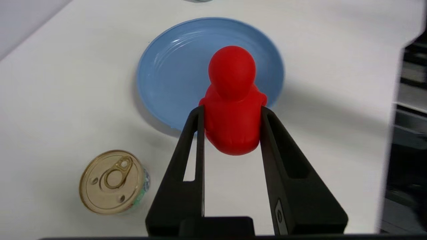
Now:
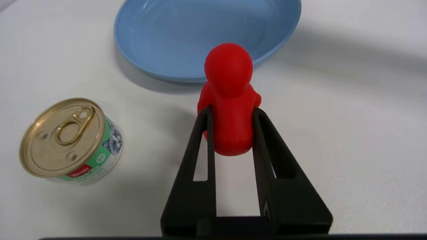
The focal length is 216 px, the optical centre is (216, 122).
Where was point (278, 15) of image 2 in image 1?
[267, 73]
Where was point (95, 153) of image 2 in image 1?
[137, 194]
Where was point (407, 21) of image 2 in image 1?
[359, 82]
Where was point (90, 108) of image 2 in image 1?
[129, 157]
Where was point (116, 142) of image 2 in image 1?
[147, 181]
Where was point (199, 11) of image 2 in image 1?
[202, 61]
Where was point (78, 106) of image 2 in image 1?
[118, 156]
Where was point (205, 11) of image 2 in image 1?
[207, 62]
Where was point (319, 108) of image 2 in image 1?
hidden
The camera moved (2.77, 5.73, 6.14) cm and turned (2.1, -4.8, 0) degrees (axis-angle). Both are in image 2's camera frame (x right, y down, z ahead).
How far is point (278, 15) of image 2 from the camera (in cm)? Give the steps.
Match in image 1: (267, 73)
Lens distortion: small
With the camera's turn undone = (267, 73) rotated by (-2.1, 4.8, 0) degrees = (286, 80)
Parallax in y = 80 − 15 = 65 px
Pixels from centre = 80 − 122 = -42 px
Depth = (focal length × move down − pixels from centre × move ahead) ÷ parallax = (216 × 5.73 − (-42) × 6.14) ÷ 65 = (1237.68 − (-257.88)) ÷ 65 = 1495.56 ÷ 65 = 23.0 cm
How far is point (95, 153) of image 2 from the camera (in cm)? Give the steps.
Match in image 1: (137, 194)
Lens distortion: small
With the camera's turn undone = (137, 194) rotated by (-2.1, 4.8, 0) degrees = (156, 201)
Parallax in x = 156 − 95 = 61 px
Pixels from centre = 156 − 216 = -60 px
Depth = (focal length × move right − pixels from centre × move ahead) ÷ parallax = (216 × 2.77 − (-60) × 6.14) ÷ 61 = (598.32 − (-368.4)) ÷ 61 = 966.72 ÷ 61 = 15.8 cm
